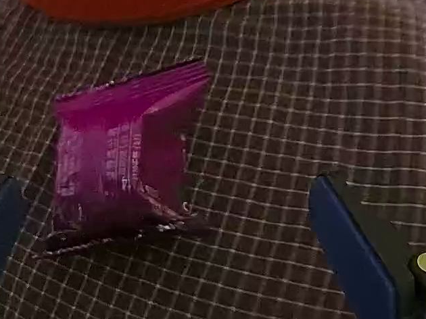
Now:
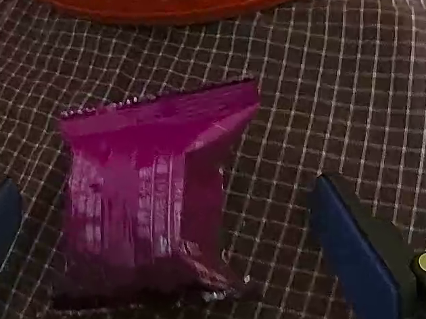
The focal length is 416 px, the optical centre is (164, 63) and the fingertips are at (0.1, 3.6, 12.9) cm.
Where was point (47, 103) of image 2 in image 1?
[46, 93]
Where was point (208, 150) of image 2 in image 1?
[163, 114]
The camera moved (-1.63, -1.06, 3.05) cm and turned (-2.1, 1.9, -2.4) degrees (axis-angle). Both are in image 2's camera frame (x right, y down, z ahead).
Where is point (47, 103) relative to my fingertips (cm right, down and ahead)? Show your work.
In image 1: (46, 93)
Lens distortion: small
With the camera's turn undone = (46, 93) rotated by (2.1, -1.9, 2.4) degrees = (30, 73)
Parallax in y = 73 − 103 = -30 px
Pixels from centre = 73 − 63 = 10 px
Depth = (focal length × move down − pixels from centre × move ahead) / parallax = (416 × (-1.06) − 10 × 3.05) / (-30) = (-440.96 − 30.5) / (-30) = -471.46 / (-30) = 15.7 cm
Right of the camera = (x − centre x) × depth / focal length = (47 − 164) × 15.7 / 416 = -4.4 cm
Down from the camera = (y − centre y) × depth / focal length = (103 − 63) × 15.7 / 416 = 1.5 cm
From the fingertips = (right, down, depth) − fingertips = (-4.4, 1.5, 15.7) − (0.1, 3.6, 12.9) = (-4.5, -2.1, 2.8) cm
Between the fingers? no
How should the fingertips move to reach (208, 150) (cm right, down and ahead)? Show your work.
In image 1: (163, 114)
Lens distortion: small
With the camera's turn undone = (163, 114) rotated by (2.1, -1.9, 2.4) degrees = (147, 98)
Parallax in x = 147 − 208 = -61 px
Pixels from centre = 147 − 164 = -17 px
Depth = (focal length × move right − pixels from centre × move ahead) / parallax = (416 × (-1.63) − (-17) × 3.05) / (-61) = (-678.08 − (-51.85)) / (-61) = -626.23 / (-61) = 10.3 cm
Right of the camera = (x − centre x) × depth / focal length = (208 − 164) × 10.3 / 416 = 1.1 cm
Down from the camera = (y − centre y) × depth / focal length = (150 − 63) × 10.3 / 416 = 2.2 cm
From the fingertips = (right, down, depth) − fingertips = (1.1, 2.2, 10.3) − (0.1, 3.6, 12.9) = (1.0, -1.4, -2.6) cm
Between the fingers? no
